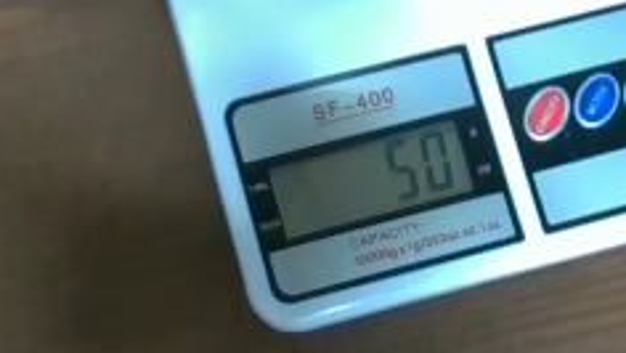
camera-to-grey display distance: 22.6 cm
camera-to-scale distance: 23.0 cm
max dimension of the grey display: 5.1 cm
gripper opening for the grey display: 1.9 cm
